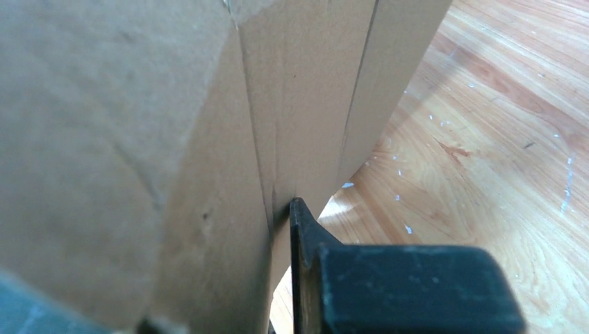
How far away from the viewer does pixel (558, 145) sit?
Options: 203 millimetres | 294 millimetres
203 millimetres
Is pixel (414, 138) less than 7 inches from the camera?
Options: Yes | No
No
